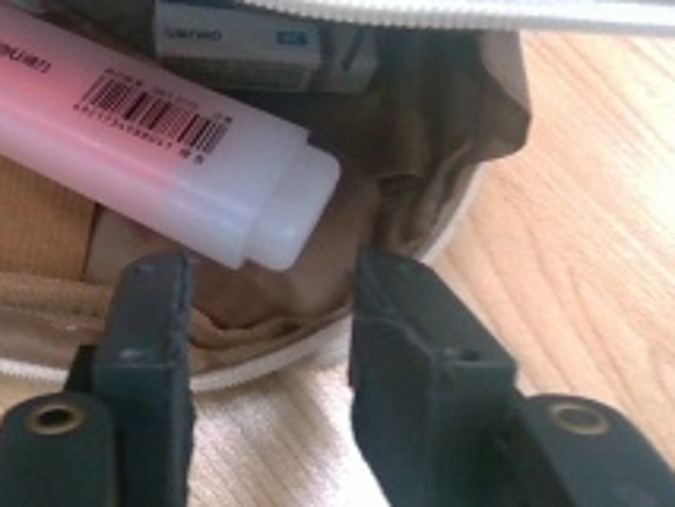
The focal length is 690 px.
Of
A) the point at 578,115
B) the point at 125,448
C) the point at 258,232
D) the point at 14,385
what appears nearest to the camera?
the point at 125,448

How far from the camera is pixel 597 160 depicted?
0.537ft

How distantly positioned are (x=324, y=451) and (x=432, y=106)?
66mm

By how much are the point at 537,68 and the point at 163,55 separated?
89mm

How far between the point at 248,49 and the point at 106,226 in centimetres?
4.3

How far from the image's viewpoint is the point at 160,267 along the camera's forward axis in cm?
8.9

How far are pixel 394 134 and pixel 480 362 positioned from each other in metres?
0.070

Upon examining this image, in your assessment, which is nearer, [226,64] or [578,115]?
[226,64]

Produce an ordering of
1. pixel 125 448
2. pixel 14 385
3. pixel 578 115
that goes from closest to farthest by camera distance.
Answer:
pixel 125 448
pixel 14 385
pixel 578 115

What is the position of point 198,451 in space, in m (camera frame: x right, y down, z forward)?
(-0.025, 0.035, 0.119)

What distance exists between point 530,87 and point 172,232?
0.344 ft

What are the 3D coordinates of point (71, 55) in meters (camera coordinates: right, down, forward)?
(-0.039, -0.029, 0.097)

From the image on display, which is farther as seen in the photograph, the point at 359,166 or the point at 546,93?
the point at 546,93

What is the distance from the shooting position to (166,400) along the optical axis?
0.225 feet

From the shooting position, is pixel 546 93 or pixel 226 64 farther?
pixel 546 93

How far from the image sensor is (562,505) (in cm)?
6.2

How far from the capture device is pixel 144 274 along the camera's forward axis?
88 mm

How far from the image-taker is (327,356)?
0.132m

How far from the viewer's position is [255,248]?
97mm

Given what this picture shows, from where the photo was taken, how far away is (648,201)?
0.163 meters

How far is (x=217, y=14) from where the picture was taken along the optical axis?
125 millimetres

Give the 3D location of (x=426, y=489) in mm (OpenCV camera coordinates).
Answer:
(9, 25, 77)
